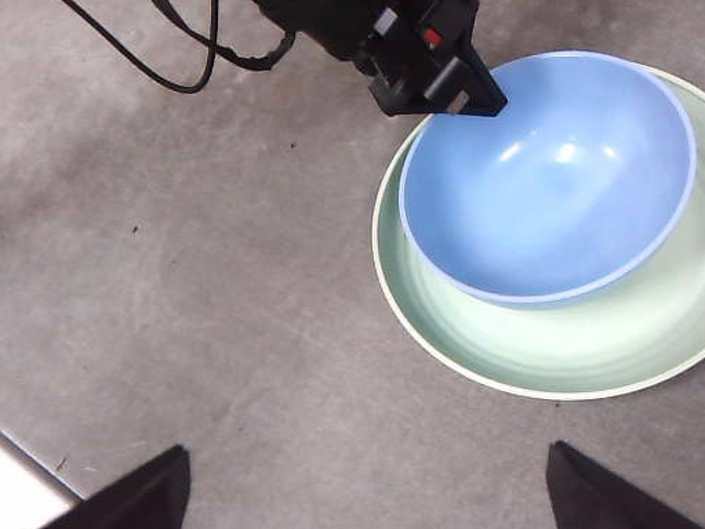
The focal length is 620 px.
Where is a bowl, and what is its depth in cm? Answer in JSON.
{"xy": [549, 173], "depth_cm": 35.2}
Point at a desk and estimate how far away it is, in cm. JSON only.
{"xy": [124, 261], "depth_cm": 41.6}
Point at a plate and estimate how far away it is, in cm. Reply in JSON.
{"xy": [661, 332], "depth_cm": 31.1}
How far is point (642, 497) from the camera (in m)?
0.097
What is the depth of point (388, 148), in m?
0.397
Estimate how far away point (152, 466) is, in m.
0.111
